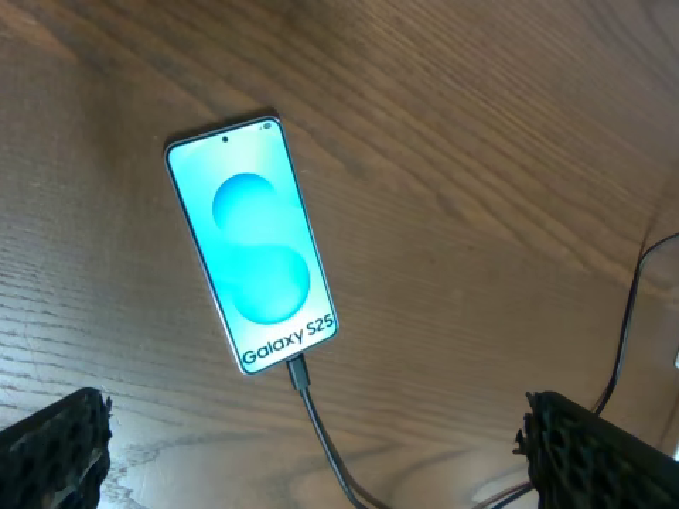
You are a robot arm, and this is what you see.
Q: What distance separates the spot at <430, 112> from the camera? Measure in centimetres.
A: 32.6 centimetres
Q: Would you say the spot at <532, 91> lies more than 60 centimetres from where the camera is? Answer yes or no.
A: No
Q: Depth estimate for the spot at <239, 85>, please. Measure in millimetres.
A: 259 millimetres
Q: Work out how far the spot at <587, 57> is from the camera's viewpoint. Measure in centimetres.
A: 39.5 centimetres
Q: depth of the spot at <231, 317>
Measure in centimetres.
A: 27.0 centimetres
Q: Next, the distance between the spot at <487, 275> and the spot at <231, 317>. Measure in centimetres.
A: 21.4 centimetres
